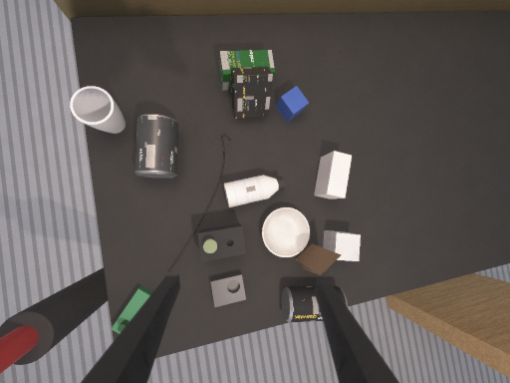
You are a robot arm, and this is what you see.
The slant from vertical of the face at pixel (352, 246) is 90 deg.
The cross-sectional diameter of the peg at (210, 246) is 2.5 cm.
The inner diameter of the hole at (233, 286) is 2.6 cm.
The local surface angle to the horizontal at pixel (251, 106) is 54 deg.
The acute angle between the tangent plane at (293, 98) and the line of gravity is 90 deg.
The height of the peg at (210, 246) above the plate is 1.4 cm.
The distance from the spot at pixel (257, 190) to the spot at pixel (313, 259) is 17.8 cm.
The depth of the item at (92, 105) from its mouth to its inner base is 8.1 cm.
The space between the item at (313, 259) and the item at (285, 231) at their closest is 1.3 cm.
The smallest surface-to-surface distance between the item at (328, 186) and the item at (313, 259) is 10.9 cm.
